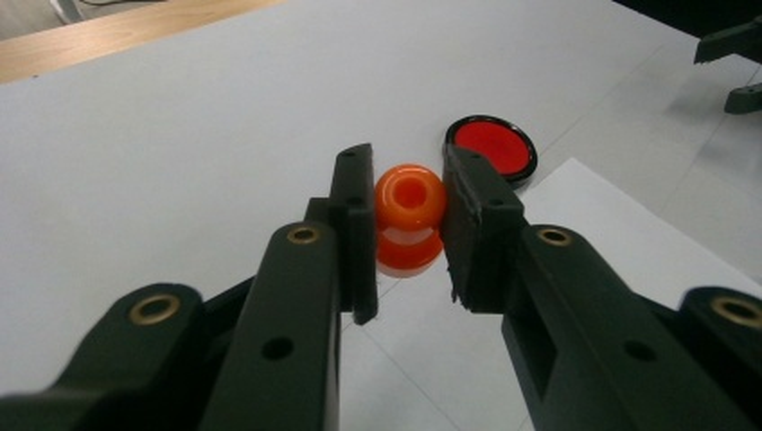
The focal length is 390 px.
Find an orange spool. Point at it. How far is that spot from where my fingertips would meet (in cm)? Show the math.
Where the fingertips would meet: at (398, 198), depth ≈ 10.8 cm
Orange spool: at (410, 198), depth ≈ 10.9 cm
Ahead = object depth − fingertip depth = 10.9 − 10.8 = 0.1 cm
Right of the fingertips ≈ 0.3 cm
Down from the fingertips ≈ 0.0 cm
Distance = √(ahead² + right² + down²) = √(0.1² + 0.3² + 0.0²) = 0.3 cm
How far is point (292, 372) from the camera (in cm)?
4.9
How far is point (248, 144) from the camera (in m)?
0.271
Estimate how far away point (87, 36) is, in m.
0.353
